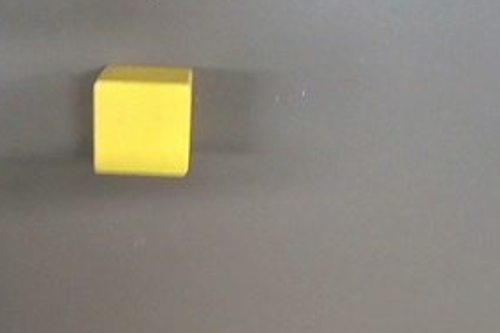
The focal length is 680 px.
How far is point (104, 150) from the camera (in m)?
0.37
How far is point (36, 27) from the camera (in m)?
0.40
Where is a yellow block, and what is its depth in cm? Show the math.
Location: (141, 103)
Opposite edges: (139, 175), (143, 68)
Apparent size = √((143 - 139)² + (175 - 68)²) = 107 px
Real size ≈ 5.9 cm
Distance from the camera = focal length × real size / apparent size = 680 × 5.9 / 107 = 37.5 cm
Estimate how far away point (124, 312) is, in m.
0.44
